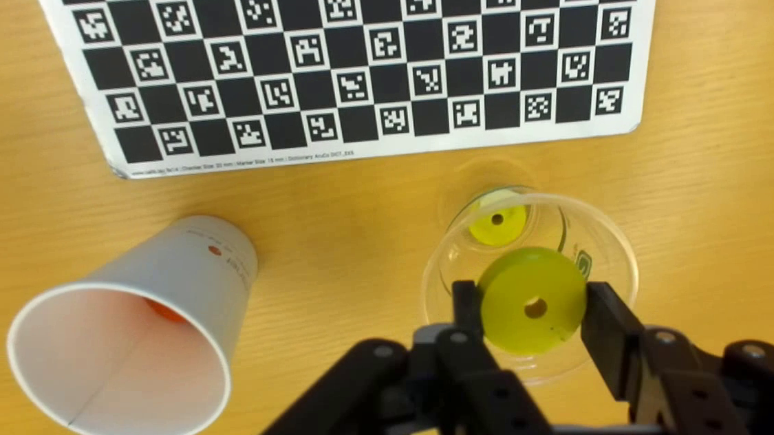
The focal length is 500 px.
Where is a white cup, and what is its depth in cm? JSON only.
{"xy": [205, 284], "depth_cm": 23.7}
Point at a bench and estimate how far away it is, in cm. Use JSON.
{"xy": [342, 270], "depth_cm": 32.7}
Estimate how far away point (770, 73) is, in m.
0.29
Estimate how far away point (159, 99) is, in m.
0.27
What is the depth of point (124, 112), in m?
0.27
